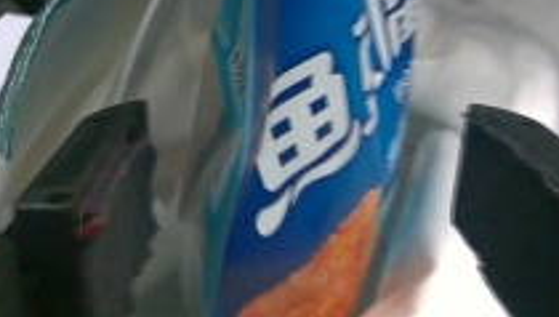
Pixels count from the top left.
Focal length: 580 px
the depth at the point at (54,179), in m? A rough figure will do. 0.07 m
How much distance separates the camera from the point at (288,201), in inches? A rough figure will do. 6 in
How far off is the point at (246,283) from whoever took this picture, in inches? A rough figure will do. 6 in
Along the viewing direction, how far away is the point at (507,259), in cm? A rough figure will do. 9 cm
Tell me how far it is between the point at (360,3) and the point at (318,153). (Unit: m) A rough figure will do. 0.04 m
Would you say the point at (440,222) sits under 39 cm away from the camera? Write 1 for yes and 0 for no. 1
